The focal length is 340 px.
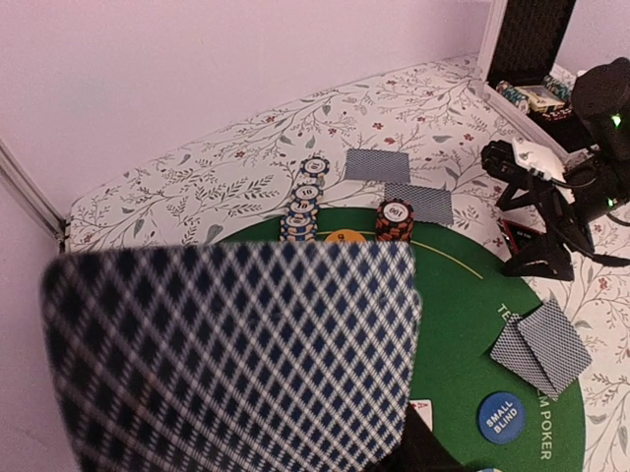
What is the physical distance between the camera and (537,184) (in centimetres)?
26.2

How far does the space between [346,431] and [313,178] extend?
0.39 metres

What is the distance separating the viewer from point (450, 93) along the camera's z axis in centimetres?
53.4

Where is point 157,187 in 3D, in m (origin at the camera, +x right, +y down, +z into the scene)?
(-0.229, -0.065, 0.457)

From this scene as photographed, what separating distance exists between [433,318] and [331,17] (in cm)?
46.4

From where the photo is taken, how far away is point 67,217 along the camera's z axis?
0.47 metres

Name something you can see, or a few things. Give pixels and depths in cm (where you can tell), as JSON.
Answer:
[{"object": "blue-diamond-backed playing card", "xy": [237, 354], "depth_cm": 4.7}, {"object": "orange disc", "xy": [344, 237]}, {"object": "blue small-blind disc", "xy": [499, 416], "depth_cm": 23.3}]

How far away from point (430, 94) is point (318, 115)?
208mm

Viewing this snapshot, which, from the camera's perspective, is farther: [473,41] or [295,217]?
[473,41]

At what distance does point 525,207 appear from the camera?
372 millimetres

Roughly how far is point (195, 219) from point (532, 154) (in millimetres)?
384

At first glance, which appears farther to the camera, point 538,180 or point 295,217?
point 295,217

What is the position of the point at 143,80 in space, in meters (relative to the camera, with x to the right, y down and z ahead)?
(-0.240, -0.215, 0.402)

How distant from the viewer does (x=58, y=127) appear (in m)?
0.38

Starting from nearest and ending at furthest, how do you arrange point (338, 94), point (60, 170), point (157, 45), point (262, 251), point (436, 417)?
point (262, 251), point (436, 417), point (157, 45), point (60, 170), point (338, 94)

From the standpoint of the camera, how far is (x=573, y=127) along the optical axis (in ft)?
1.46

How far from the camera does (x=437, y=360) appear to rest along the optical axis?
0.28 m

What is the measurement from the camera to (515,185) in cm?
26.5
